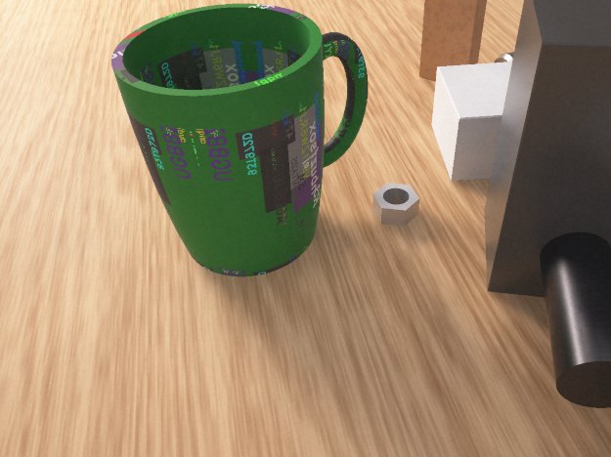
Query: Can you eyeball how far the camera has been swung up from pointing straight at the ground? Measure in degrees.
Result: About 48°
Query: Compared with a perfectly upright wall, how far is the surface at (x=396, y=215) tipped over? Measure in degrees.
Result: About 0°
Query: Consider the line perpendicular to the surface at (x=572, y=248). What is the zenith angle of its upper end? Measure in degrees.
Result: About 22°
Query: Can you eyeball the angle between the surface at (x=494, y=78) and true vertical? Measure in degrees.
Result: About 90°
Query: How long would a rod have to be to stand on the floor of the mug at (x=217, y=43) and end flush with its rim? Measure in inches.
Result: About 4 inches
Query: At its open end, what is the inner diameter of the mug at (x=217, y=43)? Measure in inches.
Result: About 3 inches
